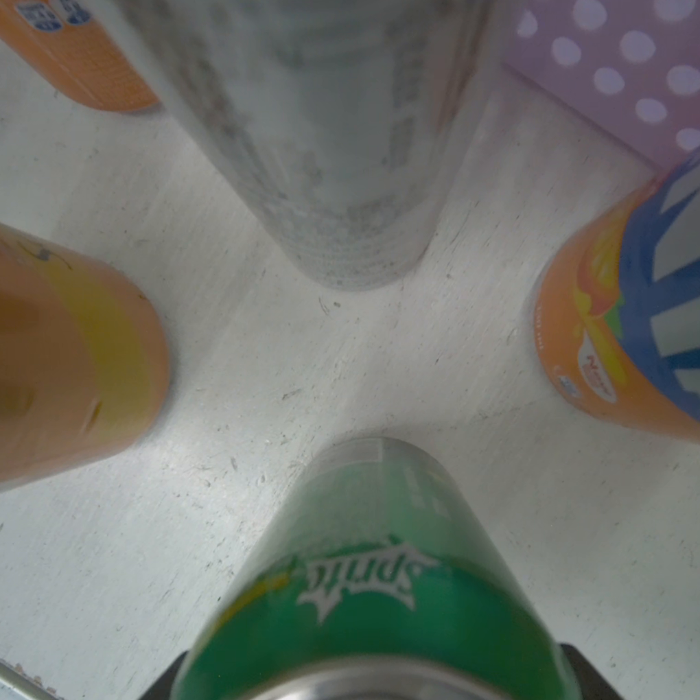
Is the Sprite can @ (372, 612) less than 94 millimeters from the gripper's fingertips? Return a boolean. true
